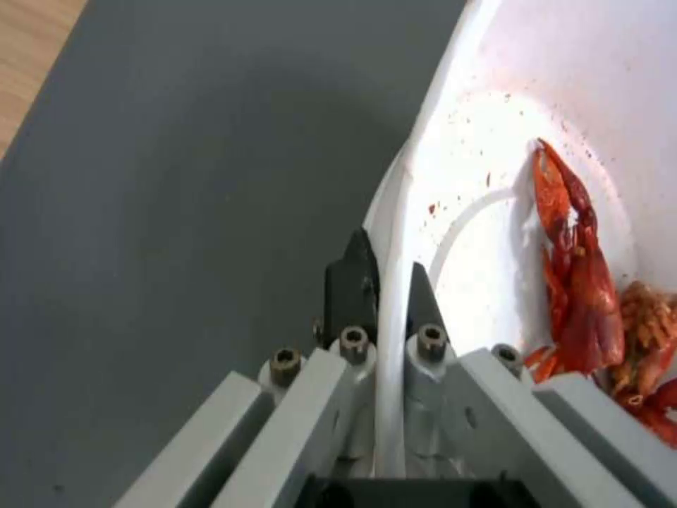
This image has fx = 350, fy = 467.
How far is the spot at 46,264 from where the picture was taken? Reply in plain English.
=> The z-distance from the camera to the spot at 46,264 is 149 mm.
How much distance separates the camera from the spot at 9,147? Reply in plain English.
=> Along the camera's viewing axis, the spot at 9,147 is 156 mm out.
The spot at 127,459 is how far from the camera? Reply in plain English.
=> The distance from the camera to the spot at 127,459 is 143 mm.
